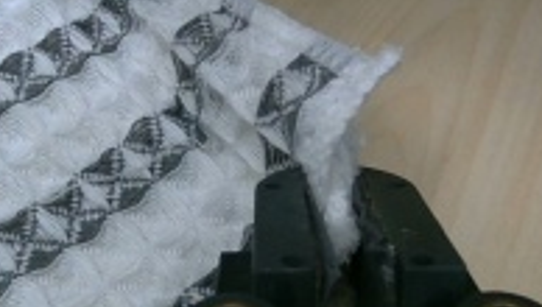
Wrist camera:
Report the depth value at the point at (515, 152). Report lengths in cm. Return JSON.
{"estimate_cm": 12.9}
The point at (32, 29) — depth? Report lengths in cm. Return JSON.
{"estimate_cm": 14.1}
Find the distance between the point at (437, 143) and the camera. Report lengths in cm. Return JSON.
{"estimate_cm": 13.1}
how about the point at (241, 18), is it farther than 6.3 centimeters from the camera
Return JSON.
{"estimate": true}
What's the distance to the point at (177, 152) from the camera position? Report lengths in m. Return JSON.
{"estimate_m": 0.124}
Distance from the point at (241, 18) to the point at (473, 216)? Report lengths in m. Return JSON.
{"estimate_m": 0.061}
